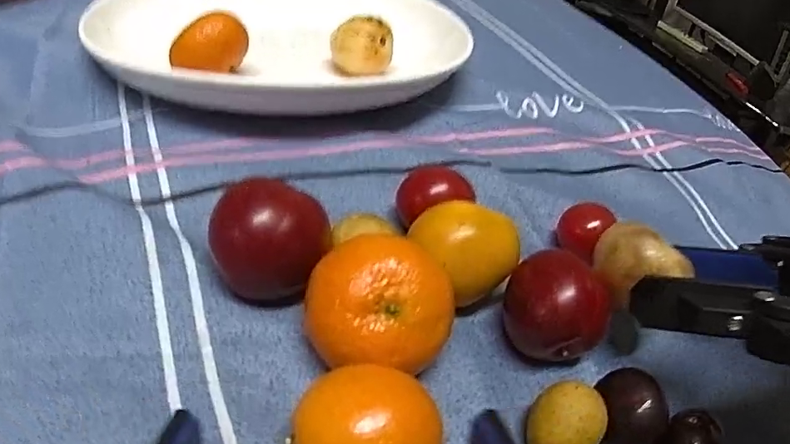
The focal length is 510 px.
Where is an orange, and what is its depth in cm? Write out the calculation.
Location: (377, 295)
Opposite edges: (306, 297), (453, 308)
Apparent size = sqrt((453 - 306)**2 + (308 - 297)**2) = 147 px
Real size ~ 4.3 cm
Depth = focal length * real size / apparent size = 510 * 4.3 / 147 = 14.9 cm
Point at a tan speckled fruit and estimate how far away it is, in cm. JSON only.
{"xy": [364, 40], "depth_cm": 26.6}
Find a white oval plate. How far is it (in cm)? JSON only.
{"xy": [290, 7], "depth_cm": 36.3}
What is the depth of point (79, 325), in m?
0.159
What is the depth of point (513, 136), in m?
0.277
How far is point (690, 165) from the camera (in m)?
0.293
